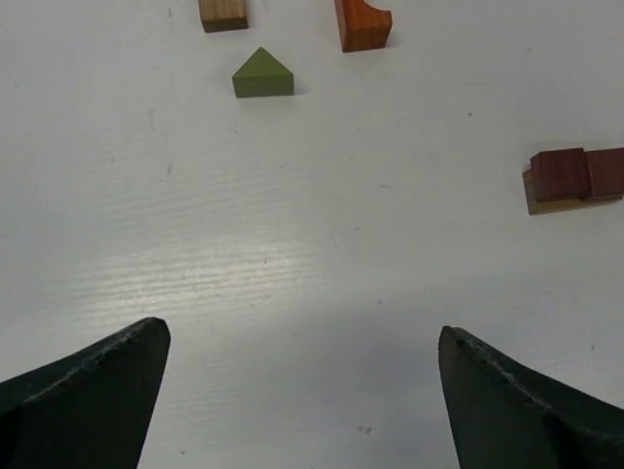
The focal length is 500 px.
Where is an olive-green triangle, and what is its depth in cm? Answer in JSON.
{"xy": [262, 76], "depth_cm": 30.8}
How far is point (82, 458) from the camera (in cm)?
10.0
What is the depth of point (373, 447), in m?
0.33
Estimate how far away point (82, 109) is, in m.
0.33
